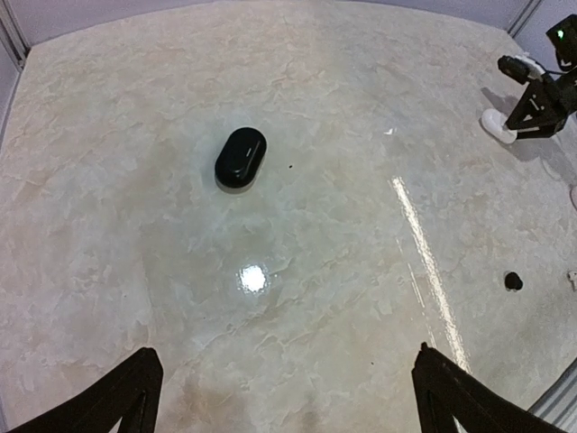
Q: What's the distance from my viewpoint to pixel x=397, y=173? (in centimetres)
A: Depth: 32.9 centimetres.
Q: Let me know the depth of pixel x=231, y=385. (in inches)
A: Close to 8.8 inches.
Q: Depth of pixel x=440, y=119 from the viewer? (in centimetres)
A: Roughly 38.0 centimetres from the viewpoint.
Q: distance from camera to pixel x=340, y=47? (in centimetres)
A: 40.6 centimetres from the camera.
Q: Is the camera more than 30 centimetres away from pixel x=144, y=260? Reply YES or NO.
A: NO
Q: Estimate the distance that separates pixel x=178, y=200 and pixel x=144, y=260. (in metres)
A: My estimate is 0.064 metres.
